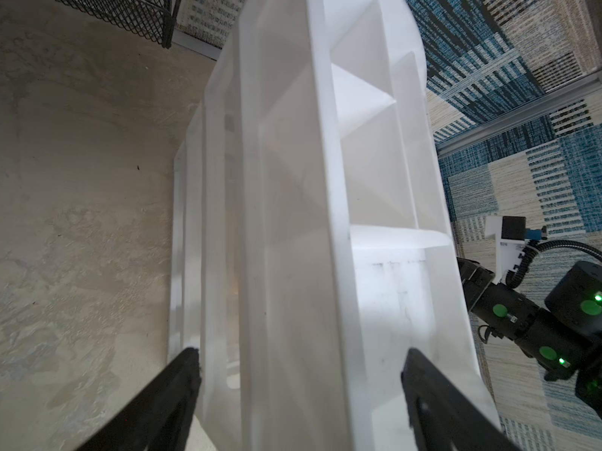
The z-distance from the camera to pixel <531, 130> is 62.7 cm.
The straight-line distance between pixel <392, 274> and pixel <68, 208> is 29.9 cm.
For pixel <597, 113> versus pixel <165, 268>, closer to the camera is pixel <165, 268>.
